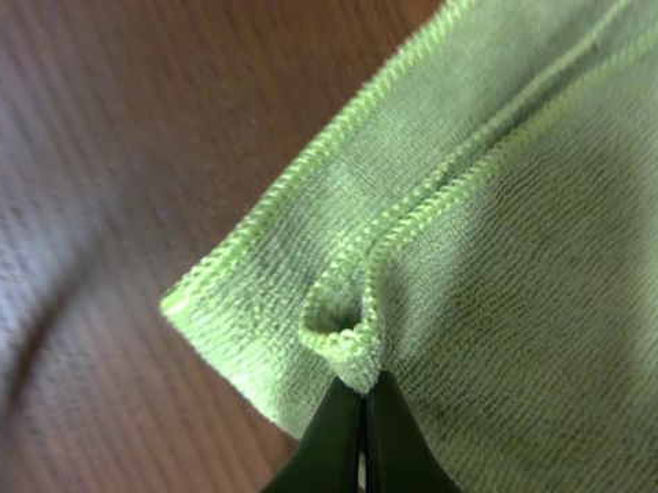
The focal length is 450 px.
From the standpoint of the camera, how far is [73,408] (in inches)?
4.27

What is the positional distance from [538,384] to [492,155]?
61 millimetres

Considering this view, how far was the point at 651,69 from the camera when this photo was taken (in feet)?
0.389

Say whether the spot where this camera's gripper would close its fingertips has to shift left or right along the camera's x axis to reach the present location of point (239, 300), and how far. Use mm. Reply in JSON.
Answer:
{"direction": "left", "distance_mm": 28}

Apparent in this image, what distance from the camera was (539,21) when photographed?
4.51 inches

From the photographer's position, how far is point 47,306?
106mm

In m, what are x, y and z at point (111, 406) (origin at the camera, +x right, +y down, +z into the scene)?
(-0.052, 0.038, 0.110)

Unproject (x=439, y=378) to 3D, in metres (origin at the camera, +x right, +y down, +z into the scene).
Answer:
(0.028, 0.033, 0.110)

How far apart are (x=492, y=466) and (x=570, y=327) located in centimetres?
4.2

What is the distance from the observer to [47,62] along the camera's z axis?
4.03 inches

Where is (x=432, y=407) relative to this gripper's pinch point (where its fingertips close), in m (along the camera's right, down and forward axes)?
(0.019, 0.006, 0.015)

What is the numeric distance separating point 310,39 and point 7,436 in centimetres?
11.8

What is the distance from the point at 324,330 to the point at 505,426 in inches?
2.11

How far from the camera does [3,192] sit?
103 mm

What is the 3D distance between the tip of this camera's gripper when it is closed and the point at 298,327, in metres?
0.025

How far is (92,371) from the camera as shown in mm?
109

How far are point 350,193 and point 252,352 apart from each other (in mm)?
46

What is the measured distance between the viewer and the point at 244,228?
0.108 m

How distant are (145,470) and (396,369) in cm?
6.6

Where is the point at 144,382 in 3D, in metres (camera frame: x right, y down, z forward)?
(-0.044, 0.033, 0.111)

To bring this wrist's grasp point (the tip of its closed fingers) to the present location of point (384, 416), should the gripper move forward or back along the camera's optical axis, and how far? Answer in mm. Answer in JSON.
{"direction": "back", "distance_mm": 23}

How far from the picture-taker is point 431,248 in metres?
0.111
